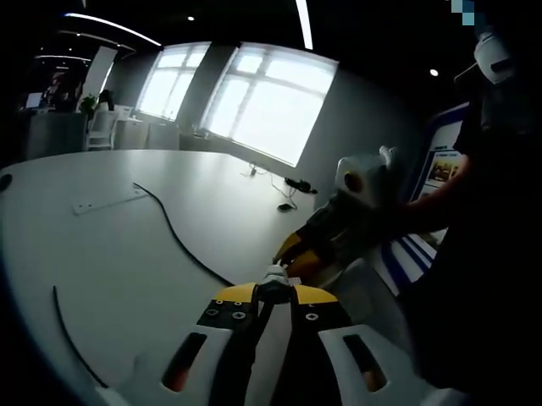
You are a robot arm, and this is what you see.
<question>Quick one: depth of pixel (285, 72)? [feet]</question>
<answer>7.1</answer>
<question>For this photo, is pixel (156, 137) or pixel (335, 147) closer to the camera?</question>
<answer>pixel (156, 137)</answer>
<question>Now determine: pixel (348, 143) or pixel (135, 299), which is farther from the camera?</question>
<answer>pixel (348, 143)</answer>
